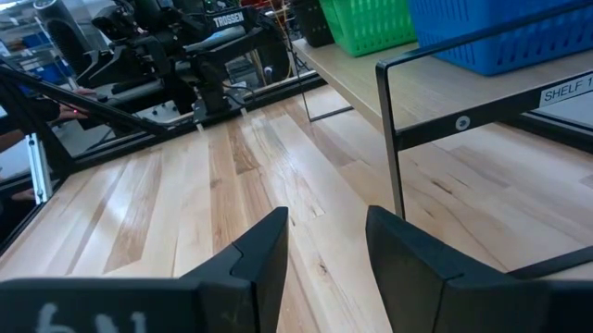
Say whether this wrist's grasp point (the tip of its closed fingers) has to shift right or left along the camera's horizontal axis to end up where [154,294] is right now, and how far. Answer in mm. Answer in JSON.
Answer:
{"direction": "left", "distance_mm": 27}

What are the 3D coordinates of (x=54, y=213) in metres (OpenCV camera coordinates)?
(-0.426, 0.079, 0.520)

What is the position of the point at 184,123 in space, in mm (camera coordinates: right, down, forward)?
(-261, -103, 693)

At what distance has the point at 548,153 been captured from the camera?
32.9 cm

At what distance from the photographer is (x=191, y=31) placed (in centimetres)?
56.6

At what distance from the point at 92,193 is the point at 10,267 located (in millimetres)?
165

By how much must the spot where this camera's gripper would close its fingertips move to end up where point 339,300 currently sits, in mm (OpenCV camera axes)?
(24, 90, 137)

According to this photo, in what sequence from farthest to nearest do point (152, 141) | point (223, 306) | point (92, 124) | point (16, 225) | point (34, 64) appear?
point (34, 64) > point (92, 124) > point (152, 141) > point (16, 225) > point (223, 306)

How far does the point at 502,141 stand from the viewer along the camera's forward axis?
1.199ft

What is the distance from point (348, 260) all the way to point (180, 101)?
961 millimetres

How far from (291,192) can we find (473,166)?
0.22 m

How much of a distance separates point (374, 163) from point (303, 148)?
0.13 m

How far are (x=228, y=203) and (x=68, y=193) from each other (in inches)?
15.34

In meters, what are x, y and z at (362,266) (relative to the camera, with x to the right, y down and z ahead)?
(0.058, 0.088, 0.268)

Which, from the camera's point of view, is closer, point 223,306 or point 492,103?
point 223,306

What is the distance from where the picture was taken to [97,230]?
1.420ft

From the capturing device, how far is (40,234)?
46.9 cm

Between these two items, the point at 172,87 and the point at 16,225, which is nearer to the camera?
the point at 16,225

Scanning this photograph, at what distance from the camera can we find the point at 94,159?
66.1cm

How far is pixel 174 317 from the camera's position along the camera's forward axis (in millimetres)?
36

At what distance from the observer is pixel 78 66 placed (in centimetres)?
137.1

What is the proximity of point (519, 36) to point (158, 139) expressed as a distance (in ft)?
2.25

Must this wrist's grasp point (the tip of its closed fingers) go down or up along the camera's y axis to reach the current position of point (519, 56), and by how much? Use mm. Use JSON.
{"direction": "up", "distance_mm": 90}

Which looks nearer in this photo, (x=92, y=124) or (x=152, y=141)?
(x=152, y=141)

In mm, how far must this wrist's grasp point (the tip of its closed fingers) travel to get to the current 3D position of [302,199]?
264

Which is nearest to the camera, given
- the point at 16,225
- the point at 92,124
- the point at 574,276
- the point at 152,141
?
the point at 574,276

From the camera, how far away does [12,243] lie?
46.6 cm
